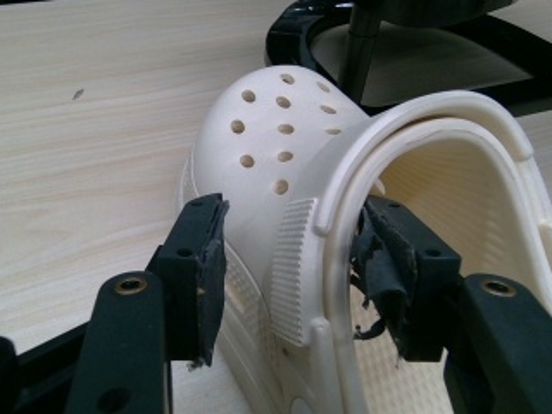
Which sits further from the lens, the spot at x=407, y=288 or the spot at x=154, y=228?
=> The spot at x=154, y=228 is more distant.
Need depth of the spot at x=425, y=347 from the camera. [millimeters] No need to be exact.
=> Maybe 79 mm.
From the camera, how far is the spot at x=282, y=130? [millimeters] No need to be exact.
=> Estimated at 168 mm.
